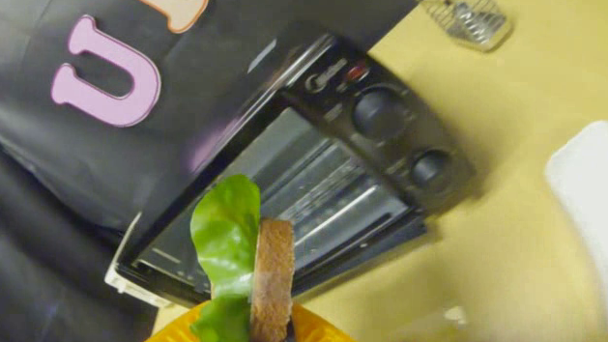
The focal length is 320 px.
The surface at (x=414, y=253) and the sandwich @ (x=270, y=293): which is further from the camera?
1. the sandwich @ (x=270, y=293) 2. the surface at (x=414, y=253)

2

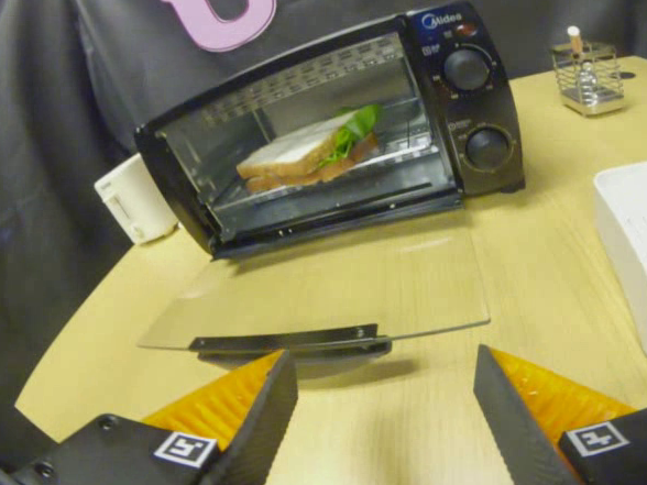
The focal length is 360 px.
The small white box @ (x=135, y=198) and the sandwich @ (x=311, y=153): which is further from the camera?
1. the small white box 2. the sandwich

1

